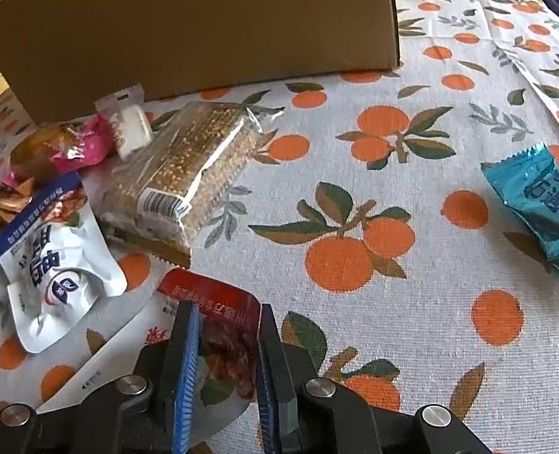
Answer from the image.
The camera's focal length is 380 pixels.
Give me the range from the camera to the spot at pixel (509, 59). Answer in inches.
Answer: Close to 8.2 in.
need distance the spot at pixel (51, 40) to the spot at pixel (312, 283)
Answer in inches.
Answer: Estimated: 9.6 in.
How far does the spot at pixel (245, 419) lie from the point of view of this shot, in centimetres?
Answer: The spot at pixel (245, 419) sits about 11.1 cm away.
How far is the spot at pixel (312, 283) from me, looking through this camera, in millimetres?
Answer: 140 mm, roughly.
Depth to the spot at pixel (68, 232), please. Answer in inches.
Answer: Around 6.4 in.
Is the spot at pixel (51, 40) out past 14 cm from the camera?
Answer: yep
